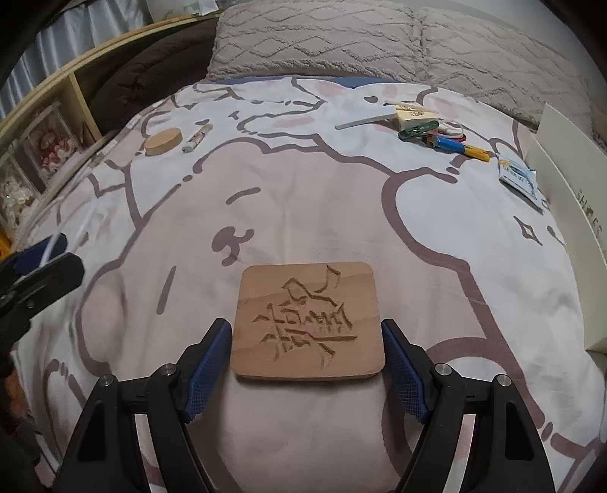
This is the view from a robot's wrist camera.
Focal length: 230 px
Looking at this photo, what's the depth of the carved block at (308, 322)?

0.102 m

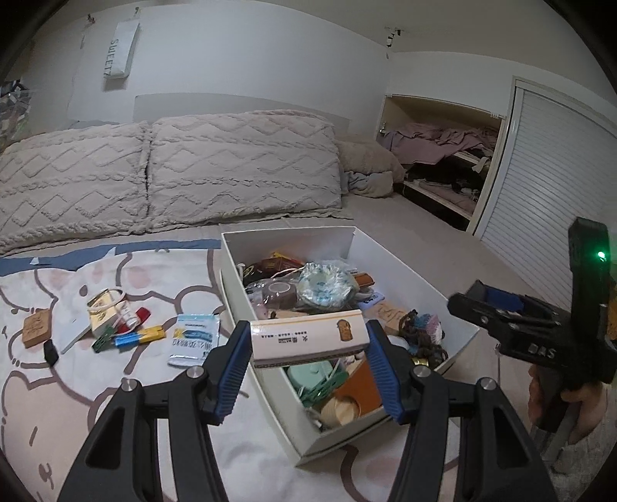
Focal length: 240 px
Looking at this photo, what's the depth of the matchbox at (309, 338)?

0.101 m

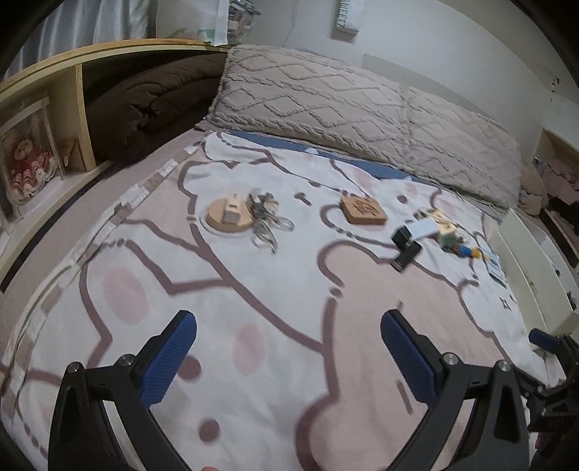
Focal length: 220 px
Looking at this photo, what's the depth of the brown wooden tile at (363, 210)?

0.363 m

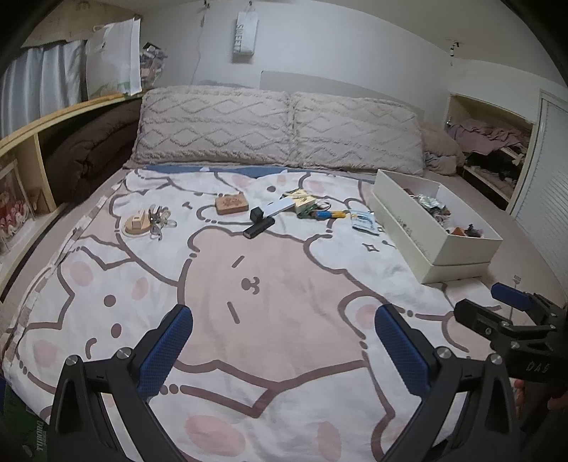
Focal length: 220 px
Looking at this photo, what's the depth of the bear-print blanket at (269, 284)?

0.334 m

